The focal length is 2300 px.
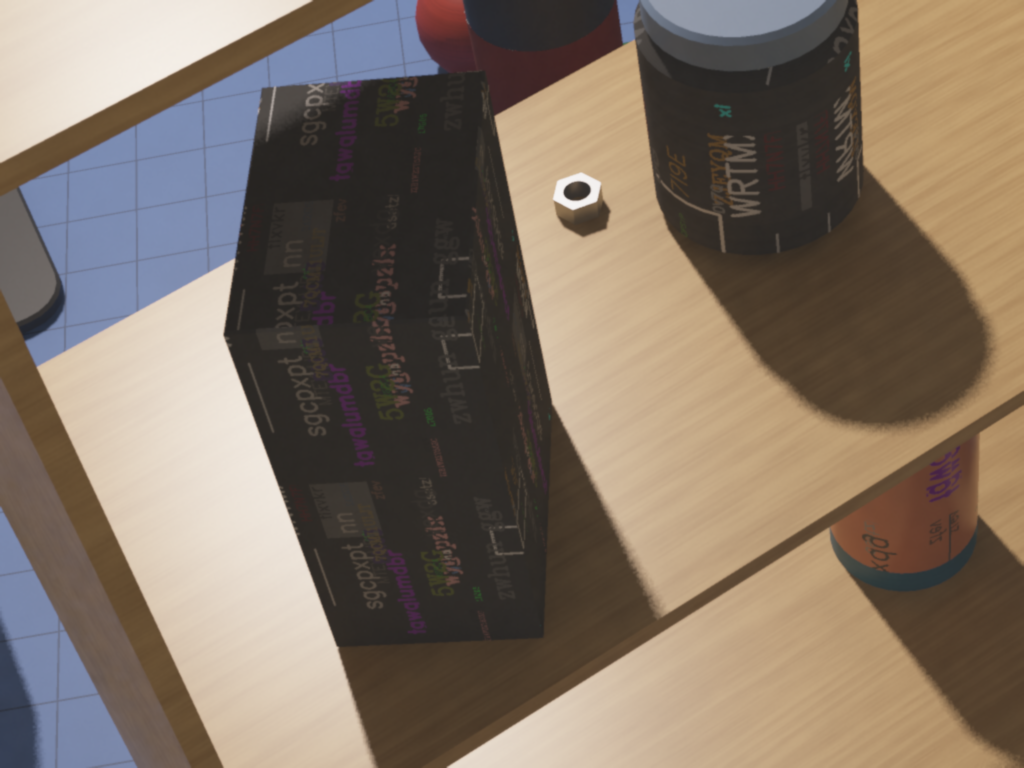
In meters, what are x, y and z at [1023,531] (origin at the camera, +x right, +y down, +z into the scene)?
(0.239, 0.069, 1.077)

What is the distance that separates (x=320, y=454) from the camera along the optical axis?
0.657 meters

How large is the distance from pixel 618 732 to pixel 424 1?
1.540ft

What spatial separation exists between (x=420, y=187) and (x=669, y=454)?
0.547 ft

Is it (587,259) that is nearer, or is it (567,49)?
(587,259)

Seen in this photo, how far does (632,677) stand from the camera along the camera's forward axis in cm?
105.6

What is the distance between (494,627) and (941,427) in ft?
0.536

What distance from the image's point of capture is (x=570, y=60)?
44.57 inches

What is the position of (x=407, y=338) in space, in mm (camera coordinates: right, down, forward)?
(-28, -12, 616)

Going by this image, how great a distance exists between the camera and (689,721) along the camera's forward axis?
1037mm

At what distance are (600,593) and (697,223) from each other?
0.148 metres

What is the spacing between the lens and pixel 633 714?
1.043 metres

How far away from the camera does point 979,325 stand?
78.3 cm

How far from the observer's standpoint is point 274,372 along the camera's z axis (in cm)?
63.0

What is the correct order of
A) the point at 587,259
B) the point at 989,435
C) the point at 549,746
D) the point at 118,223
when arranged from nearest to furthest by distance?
1. the point at 587,259
2. the point at 549,746
3. the point at 989,435
4. the point at 118,223

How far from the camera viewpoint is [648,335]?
2.629ft
